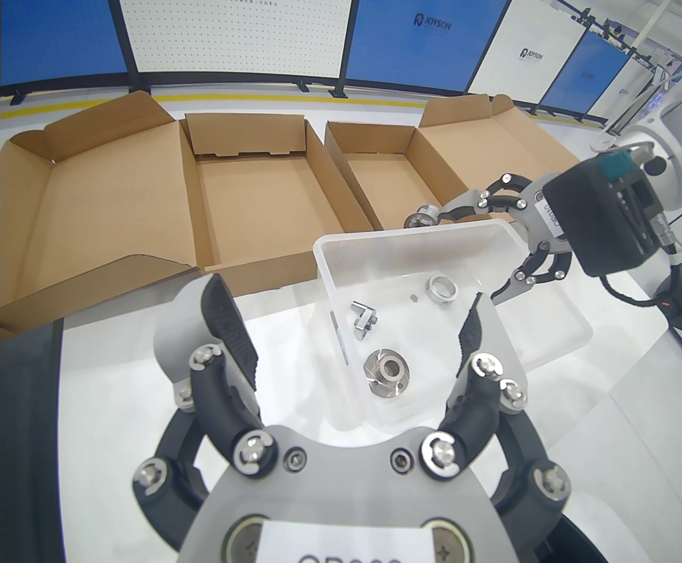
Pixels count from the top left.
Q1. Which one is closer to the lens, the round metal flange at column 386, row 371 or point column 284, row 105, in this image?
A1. the round metal flange at column 386, row 371

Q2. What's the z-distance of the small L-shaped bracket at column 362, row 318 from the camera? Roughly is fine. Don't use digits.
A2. thirty-three centimetres

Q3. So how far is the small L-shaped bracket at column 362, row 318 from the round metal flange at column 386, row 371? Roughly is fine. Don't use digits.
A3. seven centimetres

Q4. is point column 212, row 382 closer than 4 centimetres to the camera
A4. no

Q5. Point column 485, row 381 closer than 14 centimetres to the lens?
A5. yes

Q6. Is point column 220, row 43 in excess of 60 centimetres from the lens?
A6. yes

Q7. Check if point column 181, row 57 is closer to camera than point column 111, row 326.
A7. no

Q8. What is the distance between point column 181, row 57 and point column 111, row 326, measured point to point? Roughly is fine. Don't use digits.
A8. one hundred ninety-nine centimetres

